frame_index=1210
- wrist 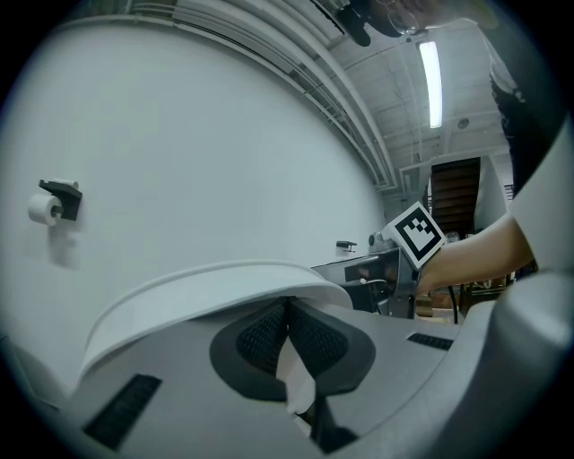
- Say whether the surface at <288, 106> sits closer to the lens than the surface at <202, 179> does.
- No.
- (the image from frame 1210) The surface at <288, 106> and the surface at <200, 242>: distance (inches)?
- 50.1 in.
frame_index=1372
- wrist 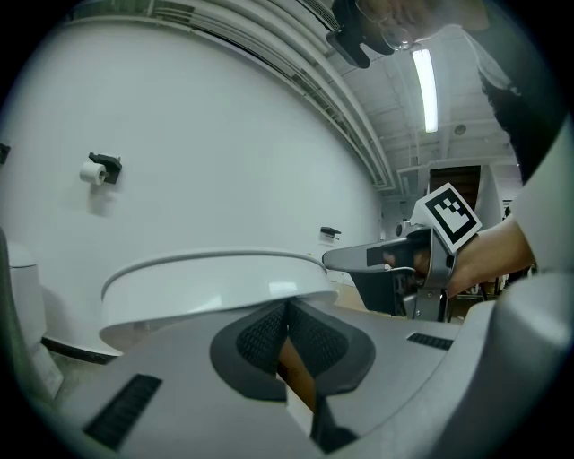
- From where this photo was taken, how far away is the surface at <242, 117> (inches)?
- 31.4 in.
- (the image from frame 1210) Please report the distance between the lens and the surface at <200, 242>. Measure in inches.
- 18.6 in.
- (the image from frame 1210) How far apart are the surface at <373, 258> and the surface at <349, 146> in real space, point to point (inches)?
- 94.0 in.
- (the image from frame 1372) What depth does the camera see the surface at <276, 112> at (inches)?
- 39.5 in.
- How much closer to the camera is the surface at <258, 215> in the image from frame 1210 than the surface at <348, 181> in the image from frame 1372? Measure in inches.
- 48.2 in.
